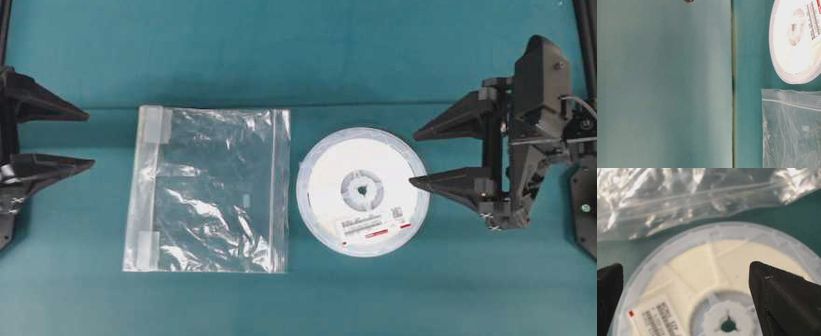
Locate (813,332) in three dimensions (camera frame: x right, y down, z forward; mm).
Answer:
(21, 16, 90)

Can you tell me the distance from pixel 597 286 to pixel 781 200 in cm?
26.8

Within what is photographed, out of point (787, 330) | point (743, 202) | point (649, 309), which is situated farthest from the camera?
point (743, 202)

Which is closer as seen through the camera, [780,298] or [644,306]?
[780,298]

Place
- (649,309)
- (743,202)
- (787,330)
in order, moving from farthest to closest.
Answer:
(743,202) > (649,309) > (787,330)

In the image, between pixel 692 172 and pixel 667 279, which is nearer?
pixel 667 279

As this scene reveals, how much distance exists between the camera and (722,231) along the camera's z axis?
1.176ft

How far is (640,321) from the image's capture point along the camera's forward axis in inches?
13.00

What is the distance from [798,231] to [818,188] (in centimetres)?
4.0

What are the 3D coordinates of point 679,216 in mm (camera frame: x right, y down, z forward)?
(-25, -31, 379)

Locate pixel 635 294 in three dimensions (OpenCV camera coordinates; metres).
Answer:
(-0.057, 0.033, 0.340)

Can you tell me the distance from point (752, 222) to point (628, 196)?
114 millimetres

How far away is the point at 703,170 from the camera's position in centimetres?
39.6

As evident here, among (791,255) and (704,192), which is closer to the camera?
(791,255)

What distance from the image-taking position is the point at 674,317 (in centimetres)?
32.8

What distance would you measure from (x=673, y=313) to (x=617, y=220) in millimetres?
106

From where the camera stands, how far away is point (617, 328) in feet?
1.08

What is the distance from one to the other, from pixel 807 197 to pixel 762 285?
251 mm

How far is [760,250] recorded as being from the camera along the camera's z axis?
34.6 centimetres

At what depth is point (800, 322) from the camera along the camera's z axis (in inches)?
3.87

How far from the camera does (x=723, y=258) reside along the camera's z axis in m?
0.35

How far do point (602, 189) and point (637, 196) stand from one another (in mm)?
36

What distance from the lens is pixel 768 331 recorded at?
13.2 cm
